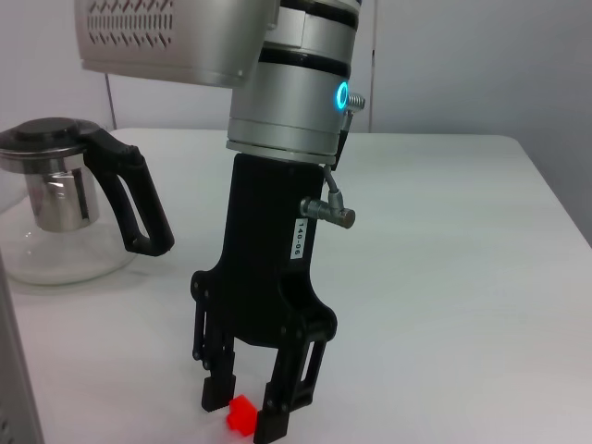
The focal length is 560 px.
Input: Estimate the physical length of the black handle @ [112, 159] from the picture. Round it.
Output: 11 cm.
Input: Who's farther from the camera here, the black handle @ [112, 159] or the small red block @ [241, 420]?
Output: The black handle.
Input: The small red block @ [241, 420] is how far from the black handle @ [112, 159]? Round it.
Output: 22 cm.
